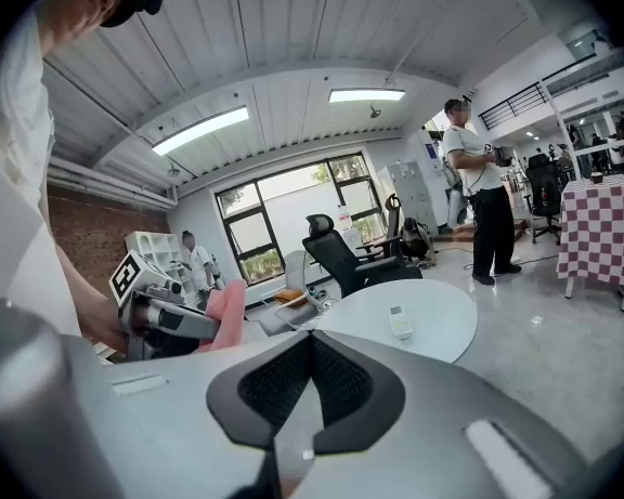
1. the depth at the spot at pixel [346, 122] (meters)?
About 2.786 meters.
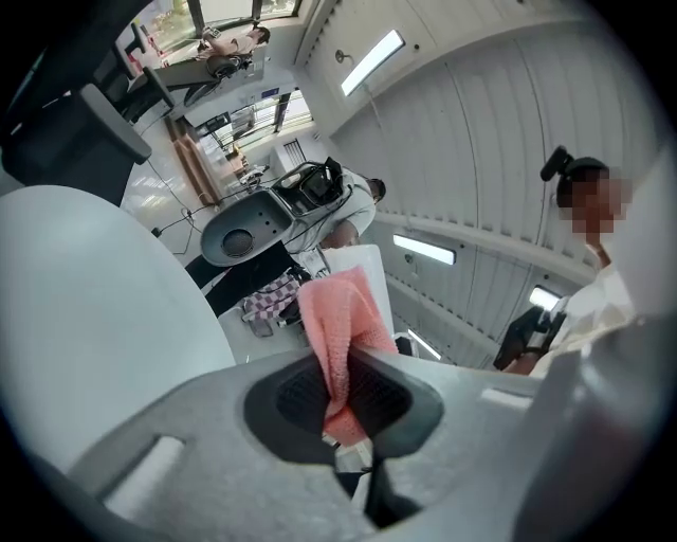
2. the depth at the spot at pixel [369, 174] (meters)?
About 2.885 meters.
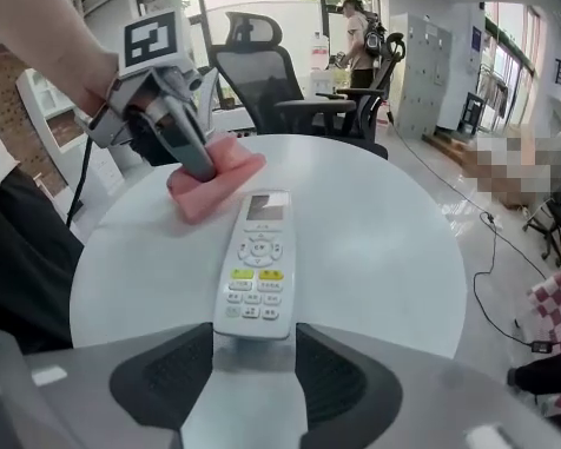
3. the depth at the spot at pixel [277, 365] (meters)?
About 0.093 meters.
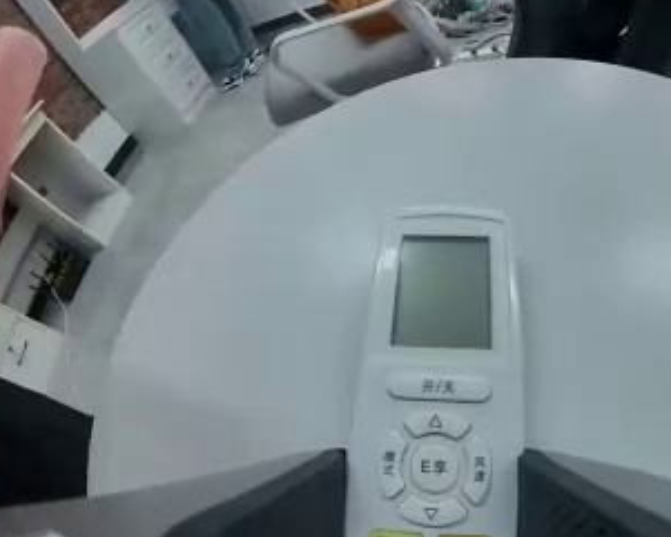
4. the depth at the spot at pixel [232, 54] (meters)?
About 2.268 meters.
